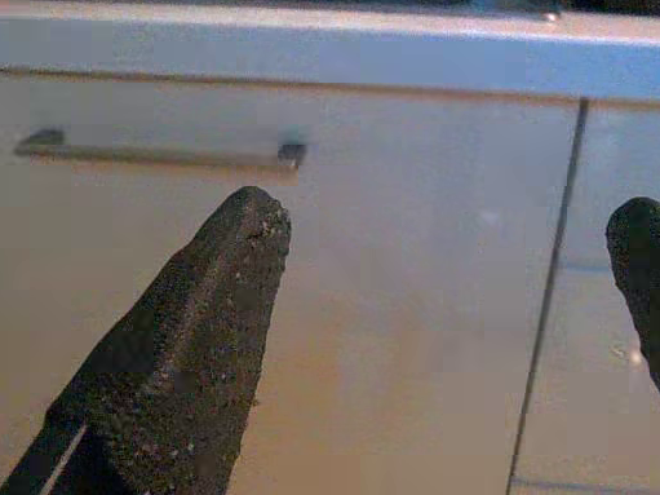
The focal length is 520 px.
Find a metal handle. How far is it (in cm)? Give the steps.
Position in the image: (47, 144)
Edges: (21, 141), (304, 158)
Apparent span = sqrt((304 - 21)^2 + (158 - 141)^2) = 284 px
Physical span ≈ 21.1 cm
Distance = focal length * physical span / apparent span = 520 * 21.1 / 284 = 38.6 cm
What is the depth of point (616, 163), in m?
0.357
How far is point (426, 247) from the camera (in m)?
0.399
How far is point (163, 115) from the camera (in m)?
0.356
